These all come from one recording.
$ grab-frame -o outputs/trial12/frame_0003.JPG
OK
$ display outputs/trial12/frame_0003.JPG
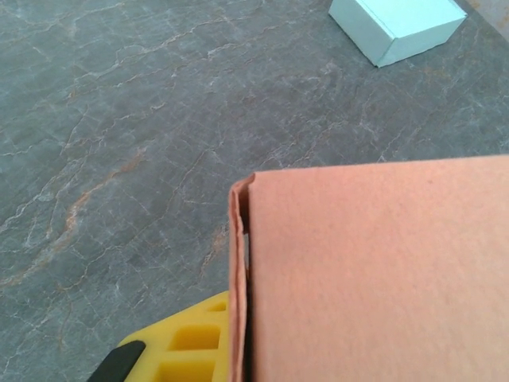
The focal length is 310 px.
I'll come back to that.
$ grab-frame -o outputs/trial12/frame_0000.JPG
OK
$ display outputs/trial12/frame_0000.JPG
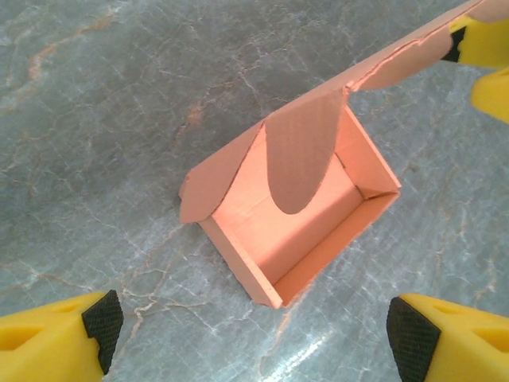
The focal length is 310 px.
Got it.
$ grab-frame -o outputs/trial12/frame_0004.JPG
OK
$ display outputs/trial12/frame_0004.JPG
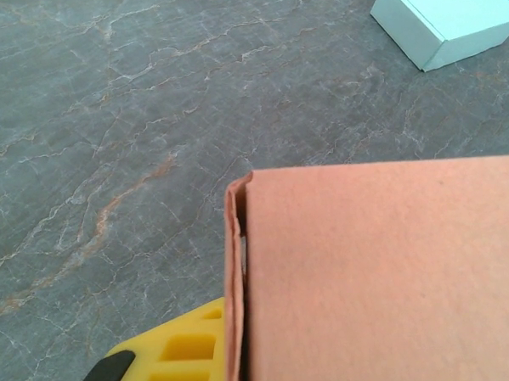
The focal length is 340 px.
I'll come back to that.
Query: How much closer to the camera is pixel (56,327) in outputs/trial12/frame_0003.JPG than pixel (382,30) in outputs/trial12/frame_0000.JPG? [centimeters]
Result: 16.6 cm
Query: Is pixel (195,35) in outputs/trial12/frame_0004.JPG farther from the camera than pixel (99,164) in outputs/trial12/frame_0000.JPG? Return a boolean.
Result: true
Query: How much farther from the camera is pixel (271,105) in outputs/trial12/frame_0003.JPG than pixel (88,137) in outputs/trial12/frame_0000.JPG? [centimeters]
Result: 10.7 cm
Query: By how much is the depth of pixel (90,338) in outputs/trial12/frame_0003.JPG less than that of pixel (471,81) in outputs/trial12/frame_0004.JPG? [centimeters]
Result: 19.3 cm
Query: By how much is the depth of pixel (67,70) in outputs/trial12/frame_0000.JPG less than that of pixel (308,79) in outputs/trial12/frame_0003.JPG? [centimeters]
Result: 13.1 cm
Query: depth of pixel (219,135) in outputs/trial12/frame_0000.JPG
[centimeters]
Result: 25.8 cm
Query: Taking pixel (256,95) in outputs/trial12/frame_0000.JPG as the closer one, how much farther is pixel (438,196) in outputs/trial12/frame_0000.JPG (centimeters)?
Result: 5.9 cm
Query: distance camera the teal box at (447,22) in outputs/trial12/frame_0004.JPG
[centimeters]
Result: 37.0 cm
